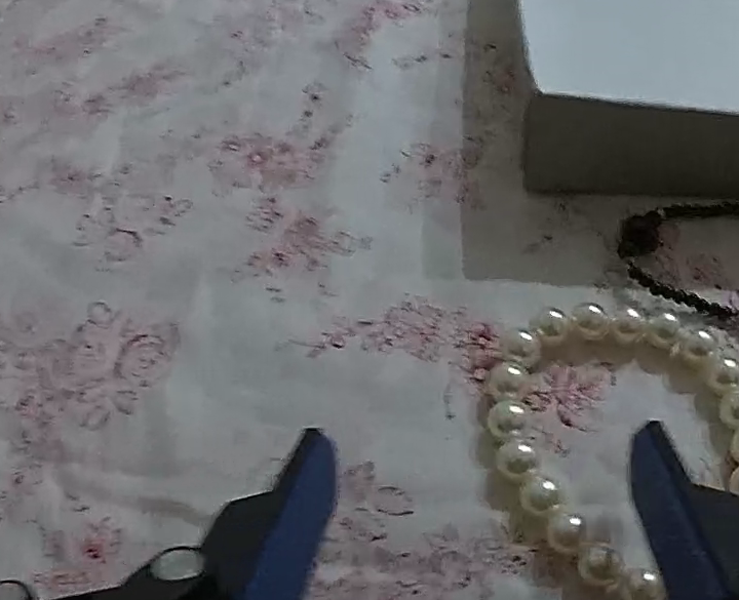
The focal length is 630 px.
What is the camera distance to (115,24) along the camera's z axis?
0.280 metres

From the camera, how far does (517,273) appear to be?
0.160 metres

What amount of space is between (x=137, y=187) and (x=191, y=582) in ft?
0.506

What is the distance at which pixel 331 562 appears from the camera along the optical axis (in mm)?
123

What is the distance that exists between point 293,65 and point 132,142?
0.067 m

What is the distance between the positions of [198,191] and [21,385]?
0.081 m

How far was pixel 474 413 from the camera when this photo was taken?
139 millimetres

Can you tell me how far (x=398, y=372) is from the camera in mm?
147

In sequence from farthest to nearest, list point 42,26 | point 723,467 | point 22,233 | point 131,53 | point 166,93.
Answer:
point 42,26 > point 131,53 > point 166,93 > point 22,233 > point 723,467

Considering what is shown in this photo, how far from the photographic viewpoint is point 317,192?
7.35 inches

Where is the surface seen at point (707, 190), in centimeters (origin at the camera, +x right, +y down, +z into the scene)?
(9.7, -3.2, 16.3)

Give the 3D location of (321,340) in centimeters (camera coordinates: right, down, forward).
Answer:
(-1.2, 1.0, 15.5)

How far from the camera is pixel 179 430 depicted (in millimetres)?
145

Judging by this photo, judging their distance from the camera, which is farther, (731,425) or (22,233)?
(22,233)

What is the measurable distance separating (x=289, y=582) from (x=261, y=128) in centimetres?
15.9

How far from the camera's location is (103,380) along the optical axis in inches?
6.14

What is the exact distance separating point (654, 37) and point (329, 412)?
0.639ft

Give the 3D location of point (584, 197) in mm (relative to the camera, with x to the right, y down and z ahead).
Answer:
(61, -30, 173)

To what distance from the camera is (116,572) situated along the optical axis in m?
0.125

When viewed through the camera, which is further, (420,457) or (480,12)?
(480,12)

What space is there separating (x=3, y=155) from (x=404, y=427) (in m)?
0.202

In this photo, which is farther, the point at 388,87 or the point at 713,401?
the point at 388,87

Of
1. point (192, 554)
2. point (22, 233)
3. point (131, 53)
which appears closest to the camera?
point (192, 554)
